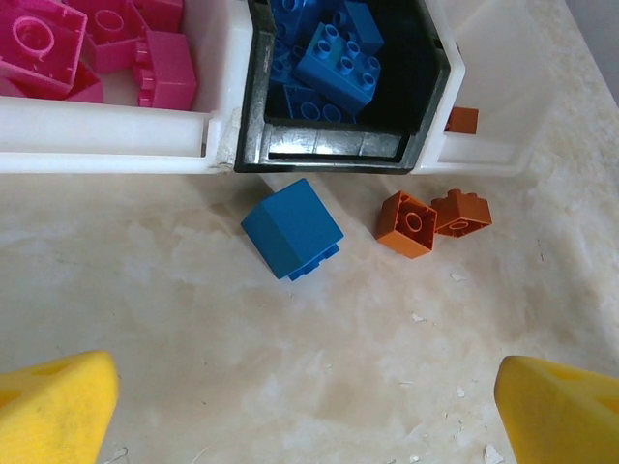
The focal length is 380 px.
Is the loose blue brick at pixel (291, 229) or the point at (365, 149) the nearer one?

loose blue brick at pixel (291, 229)

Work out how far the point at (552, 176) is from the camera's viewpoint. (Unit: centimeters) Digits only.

39

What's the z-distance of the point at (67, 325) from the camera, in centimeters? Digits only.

16

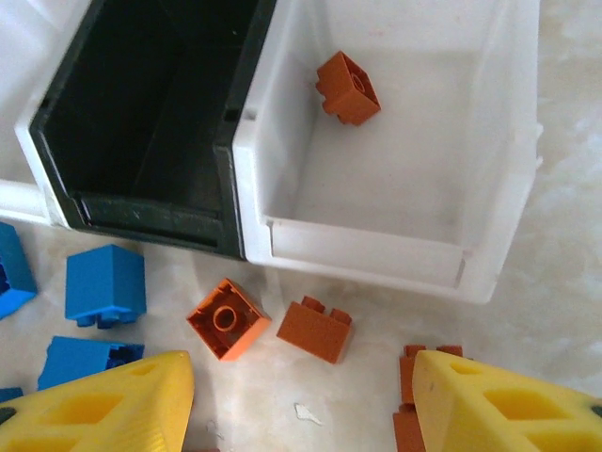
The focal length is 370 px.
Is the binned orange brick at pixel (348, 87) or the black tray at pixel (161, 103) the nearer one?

binned orange brick

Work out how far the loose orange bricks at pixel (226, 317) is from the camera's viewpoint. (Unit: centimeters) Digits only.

20

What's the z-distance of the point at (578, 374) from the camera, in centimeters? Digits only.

18

